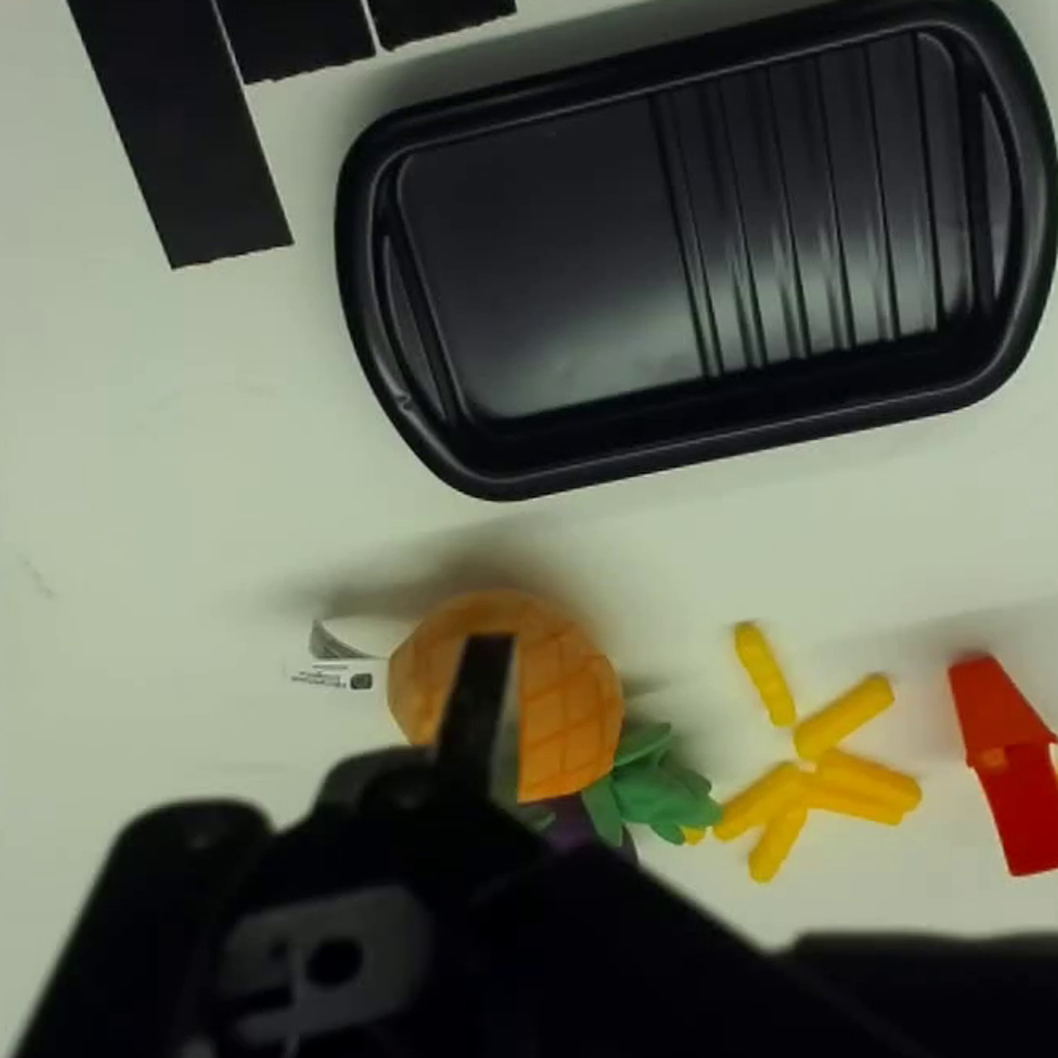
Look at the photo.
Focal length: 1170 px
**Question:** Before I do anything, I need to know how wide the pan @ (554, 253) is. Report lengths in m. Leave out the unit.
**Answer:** 0.152

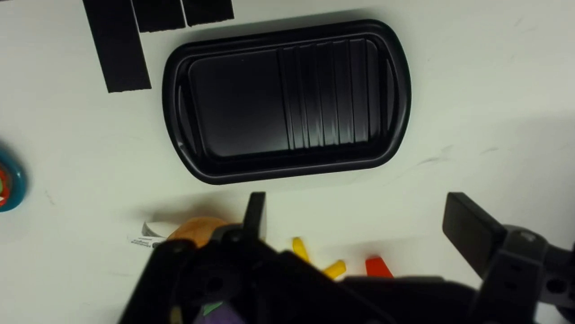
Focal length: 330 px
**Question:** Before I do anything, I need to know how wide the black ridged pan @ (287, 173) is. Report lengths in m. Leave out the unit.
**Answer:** 0.154

